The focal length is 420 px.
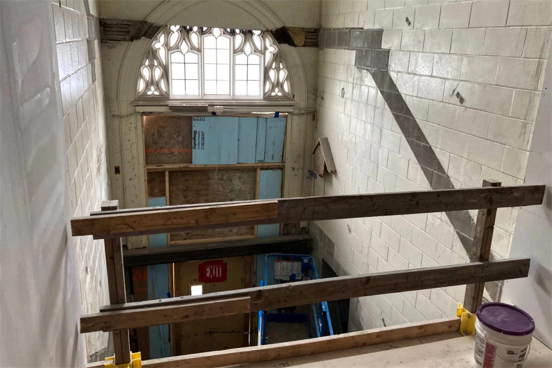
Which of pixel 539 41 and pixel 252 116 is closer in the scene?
pixel 539 41

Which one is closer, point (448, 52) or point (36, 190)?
point (36, 190)

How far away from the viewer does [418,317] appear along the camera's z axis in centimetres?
409

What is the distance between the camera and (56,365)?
1479mm

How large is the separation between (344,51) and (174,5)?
234 cm

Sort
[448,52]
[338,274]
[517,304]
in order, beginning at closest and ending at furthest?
[517,304] < [448,52] < [338,274]

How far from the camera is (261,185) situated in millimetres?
6707

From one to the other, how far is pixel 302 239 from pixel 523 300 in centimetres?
437

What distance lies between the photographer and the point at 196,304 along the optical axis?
1.89 metres

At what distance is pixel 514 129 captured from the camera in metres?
2.90

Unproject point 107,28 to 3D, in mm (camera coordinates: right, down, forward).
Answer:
(-2184, -2009, 5453)

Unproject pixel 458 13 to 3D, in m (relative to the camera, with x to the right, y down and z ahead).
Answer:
(1.46, -1.37, 3.38)

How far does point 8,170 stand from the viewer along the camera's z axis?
113 centimetres

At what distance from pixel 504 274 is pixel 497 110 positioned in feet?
4.20

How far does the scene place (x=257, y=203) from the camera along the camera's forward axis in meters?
1.85

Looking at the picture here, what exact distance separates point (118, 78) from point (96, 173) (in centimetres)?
237

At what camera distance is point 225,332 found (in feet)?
23.5

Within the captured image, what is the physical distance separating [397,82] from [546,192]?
218 cm

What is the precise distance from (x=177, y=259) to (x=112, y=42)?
3212mm

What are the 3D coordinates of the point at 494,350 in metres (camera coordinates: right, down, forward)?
(1.07, 0.81, 2.05)

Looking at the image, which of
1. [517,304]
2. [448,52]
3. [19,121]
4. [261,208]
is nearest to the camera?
[19,121]

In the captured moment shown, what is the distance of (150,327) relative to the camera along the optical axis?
22.0ft
